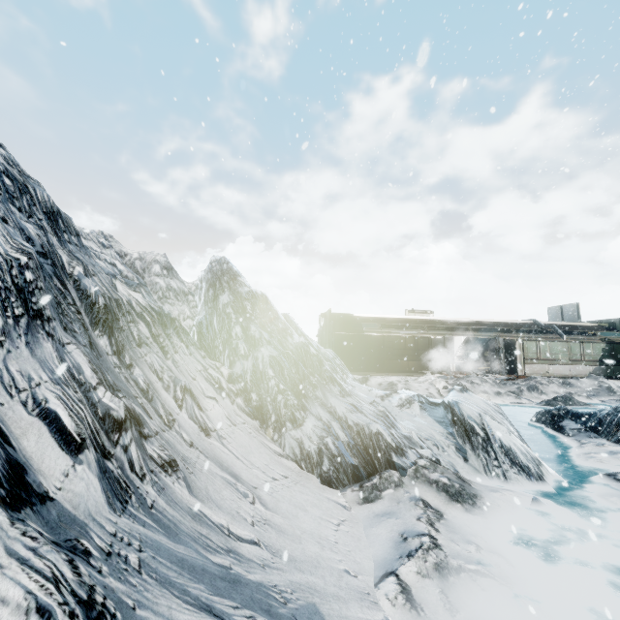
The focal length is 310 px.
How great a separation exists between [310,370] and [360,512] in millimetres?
3312

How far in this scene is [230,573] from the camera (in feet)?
7.97

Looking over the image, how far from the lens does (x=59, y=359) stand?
2.62 m

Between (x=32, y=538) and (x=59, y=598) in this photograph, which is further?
(x=32, y=538)

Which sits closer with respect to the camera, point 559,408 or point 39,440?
point 39,440

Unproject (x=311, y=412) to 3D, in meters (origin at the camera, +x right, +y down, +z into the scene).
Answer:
(0.03, 2.13, 6.46)

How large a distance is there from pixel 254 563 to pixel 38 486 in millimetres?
1971

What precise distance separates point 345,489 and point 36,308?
4881 millimetres

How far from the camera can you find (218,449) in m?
4.49

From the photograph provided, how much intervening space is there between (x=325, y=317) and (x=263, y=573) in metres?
23.1

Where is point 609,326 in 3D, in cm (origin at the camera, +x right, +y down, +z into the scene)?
(2639, 149, 2728)

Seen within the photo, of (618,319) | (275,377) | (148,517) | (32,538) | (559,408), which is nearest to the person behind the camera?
(32,538)

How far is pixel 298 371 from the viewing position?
285 inches

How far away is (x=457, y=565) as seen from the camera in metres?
3.54

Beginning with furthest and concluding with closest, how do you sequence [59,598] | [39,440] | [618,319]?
[618,319] → [39,440] → [59,598]

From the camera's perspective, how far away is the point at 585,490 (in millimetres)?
5875

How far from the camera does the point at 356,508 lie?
15.5 feet

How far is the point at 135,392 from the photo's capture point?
371 centimetres

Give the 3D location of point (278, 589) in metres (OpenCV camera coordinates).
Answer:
(-0.26, 2.34, 2.59)

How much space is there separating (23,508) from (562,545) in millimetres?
6006

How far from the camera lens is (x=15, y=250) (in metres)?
2.77

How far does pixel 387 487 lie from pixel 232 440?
262 centimetres

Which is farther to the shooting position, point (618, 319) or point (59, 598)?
point (618, 319)
